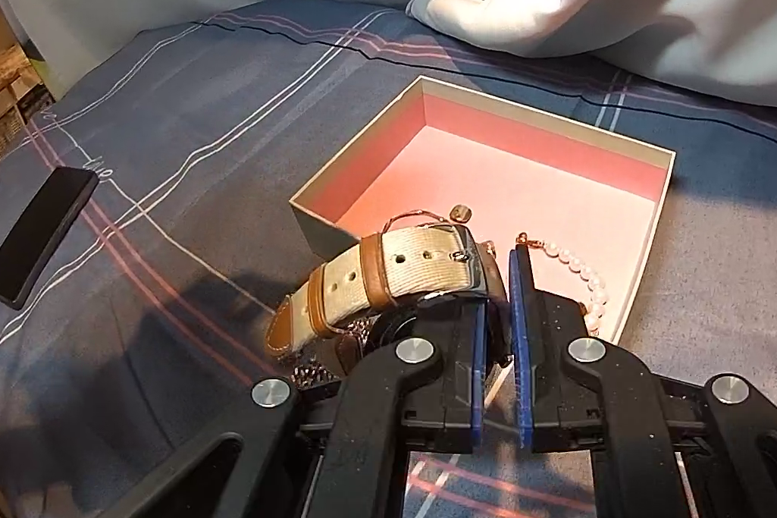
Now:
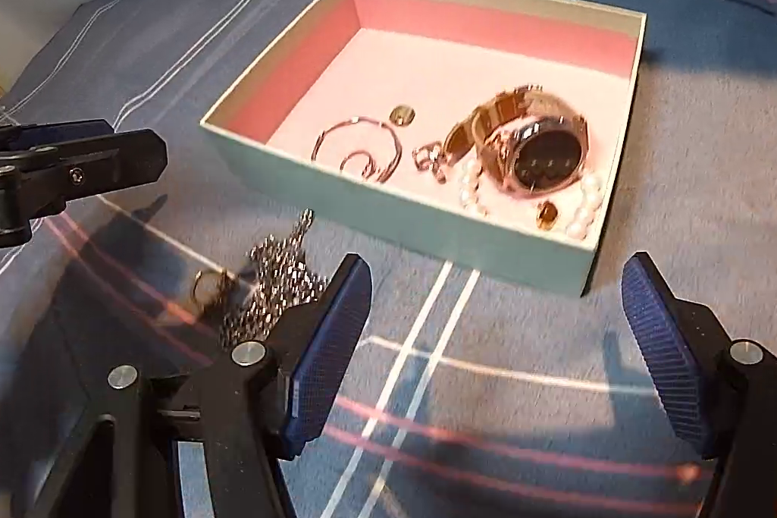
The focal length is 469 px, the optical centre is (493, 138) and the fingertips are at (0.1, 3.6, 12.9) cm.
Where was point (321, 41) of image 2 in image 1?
[393, 135]
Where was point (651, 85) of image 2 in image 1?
[673, 208]
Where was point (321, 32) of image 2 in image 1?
[394, 127]
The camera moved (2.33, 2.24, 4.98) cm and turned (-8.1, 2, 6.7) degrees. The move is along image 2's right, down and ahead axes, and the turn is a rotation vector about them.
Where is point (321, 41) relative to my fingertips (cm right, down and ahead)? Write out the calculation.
Same point in image 1: (393, 135)
Lens distortion: too large to triangulate
Estimated depth ≈ 28.4 cm
Right of the camera ≈ -11.2 cm
Down from the camera ≈ -6.3 cm
Offset = (right, down, depth) - fingertips = (-11.2, -6.3, 28.4) - (0.1, 3.6, 12.9) = (-11.3, -9.9, 15.5) cm
Would closing now pinch that exact spot? no
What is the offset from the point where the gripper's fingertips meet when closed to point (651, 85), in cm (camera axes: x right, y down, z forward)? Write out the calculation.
Same point in image 1: (673, 208)
Lens distortion: too large to triangulate
Estimated depth ≈ 26.5 cm
Right of the camera ≈ 9.4 cm
Down from the camera ≈ -3.1 cm
Offset = (right, down, depth) - fingertips = (9.4, -3.1, 26.5) - (0.1, 3.6, 12.9) = (9.3, -6.7, 13.6) cm
Would closing now pinch that exact spot? no
